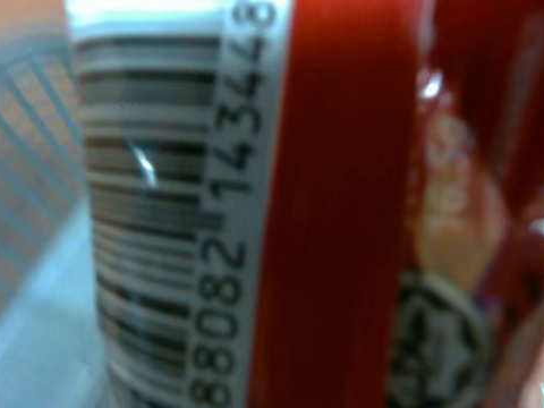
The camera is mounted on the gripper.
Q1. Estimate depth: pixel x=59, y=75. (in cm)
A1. 42.4 centimetres or so.

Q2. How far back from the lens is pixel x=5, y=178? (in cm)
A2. Roughly 41.3 centimetres.

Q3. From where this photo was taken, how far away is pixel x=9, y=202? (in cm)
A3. 42.7 centimetres or so.

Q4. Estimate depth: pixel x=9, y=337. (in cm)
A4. It's 44.9 centimetres away.

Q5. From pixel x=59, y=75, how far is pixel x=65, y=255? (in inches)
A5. I'd say 9.9 inches.

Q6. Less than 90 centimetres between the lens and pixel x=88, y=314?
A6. Yes.

